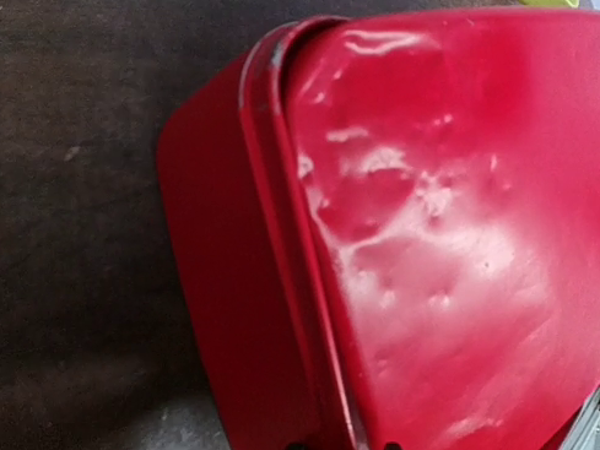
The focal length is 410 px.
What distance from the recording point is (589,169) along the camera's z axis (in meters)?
0.118

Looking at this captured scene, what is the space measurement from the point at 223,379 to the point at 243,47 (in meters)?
0.106

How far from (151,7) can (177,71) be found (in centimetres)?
2.4

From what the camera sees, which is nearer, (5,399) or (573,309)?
(5,399)

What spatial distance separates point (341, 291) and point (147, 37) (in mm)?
96

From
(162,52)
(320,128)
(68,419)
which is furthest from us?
(162,52)

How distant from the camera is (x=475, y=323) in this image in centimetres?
9.9

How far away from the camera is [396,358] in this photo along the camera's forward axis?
0.284 ft

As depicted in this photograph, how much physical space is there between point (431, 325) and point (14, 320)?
105mm

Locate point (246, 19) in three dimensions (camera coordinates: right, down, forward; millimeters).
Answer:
(-20, -73, 133)

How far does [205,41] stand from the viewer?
0.124 m

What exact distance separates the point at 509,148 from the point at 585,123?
4.8 cm

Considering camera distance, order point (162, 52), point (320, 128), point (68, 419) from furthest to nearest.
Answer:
point (162, 52) > point (68, 419) > point (320, 128)

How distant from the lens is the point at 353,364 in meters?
0.077

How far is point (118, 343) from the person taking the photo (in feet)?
0.341

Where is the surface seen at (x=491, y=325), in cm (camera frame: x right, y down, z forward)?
(5.3, 2.8, 10.3)

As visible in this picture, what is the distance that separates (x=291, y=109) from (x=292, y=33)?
15 mm

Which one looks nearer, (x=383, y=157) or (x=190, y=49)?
(x=383, y=157)

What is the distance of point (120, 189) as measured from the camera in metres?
0.108

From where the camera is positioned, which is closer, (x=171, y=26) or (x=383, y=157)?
(x=383, y=157)

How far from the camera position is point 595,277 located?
5.24 inches

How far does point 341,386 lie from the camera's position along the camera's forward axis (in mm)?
74

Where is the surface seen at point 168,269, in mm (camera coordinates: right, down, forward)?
(-38, 12, 115)
